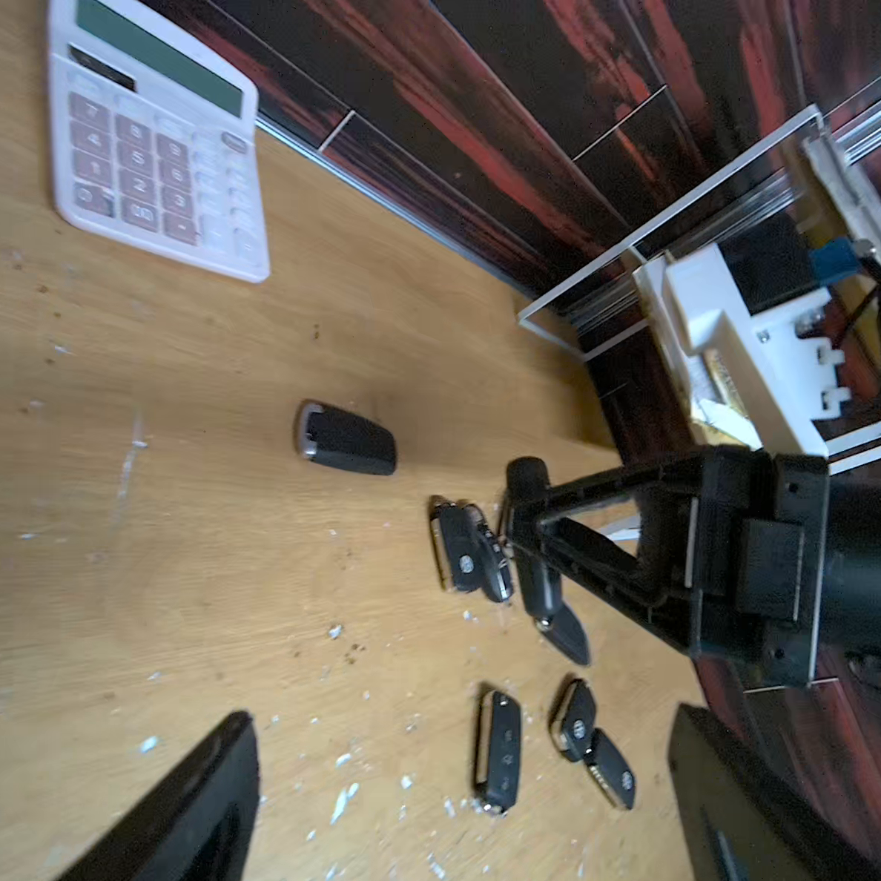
**If the image is given a quarter turn clockwise, would the white calculator end up above or below the black key fob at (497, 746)?**
Above

**If the white calculator is tapped gently on its left side as the camera sees it, so it shifts a bit, are the black flip car key at (571, 730) and the white calculator closer together or further apart afterwards?**
Closer together

